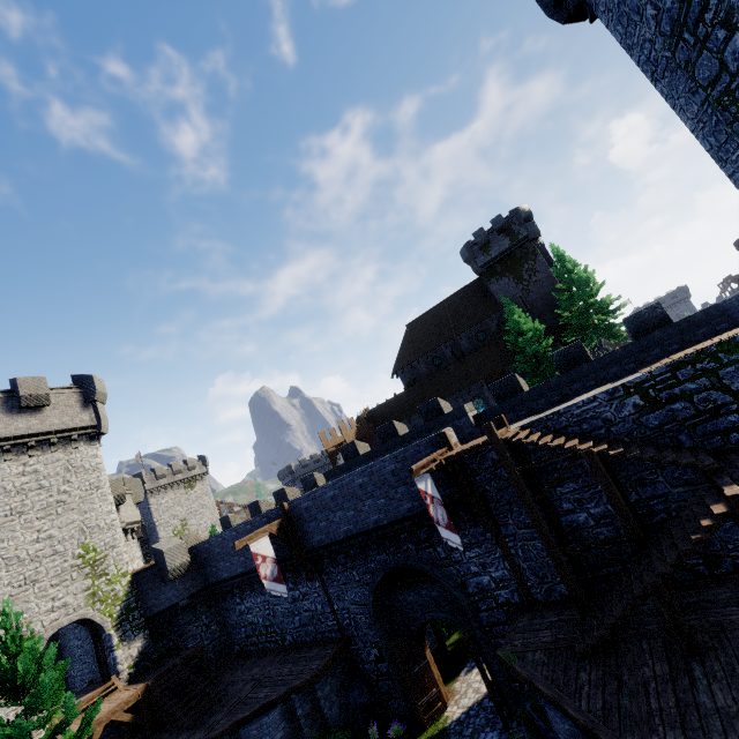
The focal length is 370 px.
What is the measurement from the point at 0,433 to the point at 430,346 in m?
37.4

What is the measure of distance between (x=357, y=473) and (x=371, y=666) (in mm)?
9309

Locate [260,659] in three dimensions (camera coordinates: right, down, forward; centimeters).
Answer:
(-593, 1579, 2009)

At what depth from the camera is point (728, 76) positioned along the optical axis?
263 inches

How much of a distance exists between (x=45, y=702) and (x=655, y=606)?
19302mm

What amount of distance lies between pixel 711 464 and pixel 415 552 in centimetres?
1094

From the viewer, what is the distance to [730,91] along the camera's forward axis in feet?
22.5

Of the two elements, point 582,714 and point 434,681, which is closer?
point 582,714

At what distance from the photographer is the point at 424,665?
1662 cm

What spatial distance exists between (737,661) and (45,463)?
96.8ft

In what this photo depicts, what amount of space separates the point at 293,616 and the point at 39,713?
10.6m

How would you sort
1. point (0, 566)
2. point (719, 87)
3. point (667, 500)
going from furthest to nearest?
1. point (0, 566)
2. point (667, 500)
3. point (719, 87)

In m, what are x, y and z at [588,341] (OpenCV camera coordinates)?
(17.88, -2.31, 30.19)

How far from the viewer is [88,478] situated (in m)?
22.3

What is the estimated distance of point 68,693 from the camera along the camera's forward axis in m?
11.8

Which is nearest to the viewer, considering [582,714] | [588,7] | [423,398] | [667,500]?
[582,714]

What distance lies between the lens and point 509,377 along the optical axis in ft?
56.7

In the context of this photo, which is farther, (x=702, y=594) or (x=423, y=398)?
(x=423, y=398)

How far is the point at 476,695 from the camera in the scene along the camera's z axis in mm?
16375

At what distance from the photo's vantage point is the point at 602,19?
31.2ft

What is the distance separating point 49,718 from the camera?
39.6 ft

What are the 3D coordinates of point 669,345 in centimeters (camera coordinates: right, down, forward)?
(1131, -89, 1395)

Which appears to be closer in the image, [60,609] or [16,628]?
[16,628]
